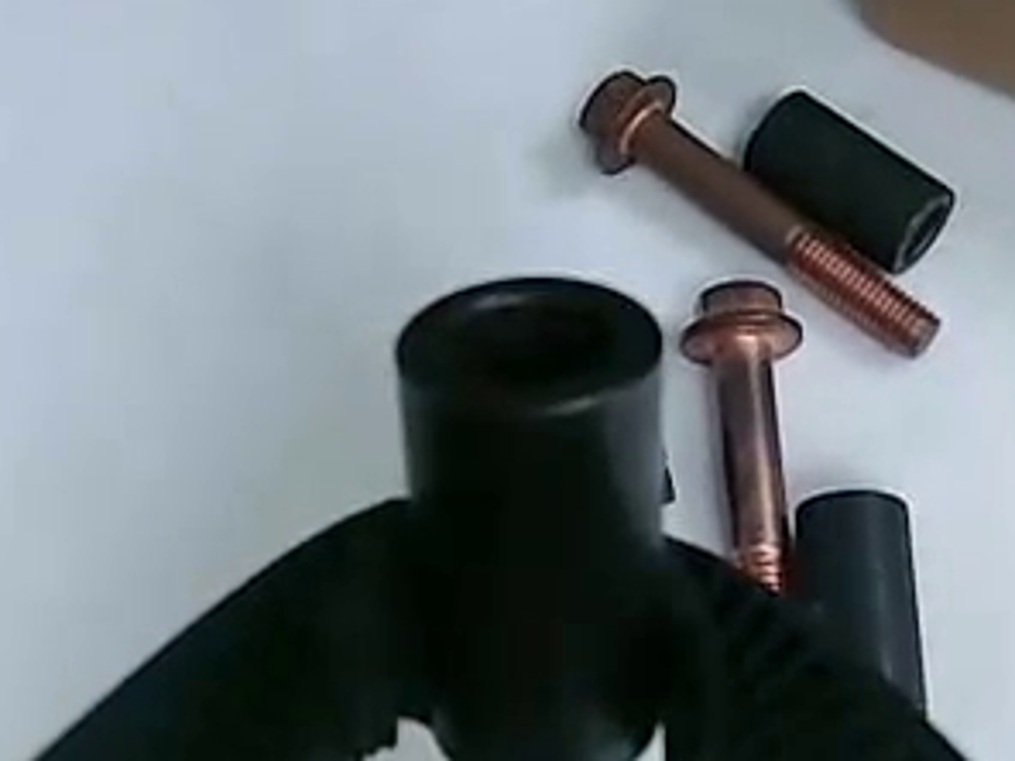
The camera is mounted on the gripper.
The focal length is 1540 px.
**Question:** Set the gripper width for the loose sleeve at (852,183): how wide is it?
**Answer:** 1.8 centimetres

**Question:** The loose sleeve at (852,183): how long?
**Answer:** 3.8 centimetres

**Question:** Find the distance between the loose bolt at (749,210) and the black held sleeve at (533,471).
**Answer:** 17.0 centimetres

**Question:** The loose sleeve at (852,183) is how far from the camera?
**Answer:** 26.8 centimetres

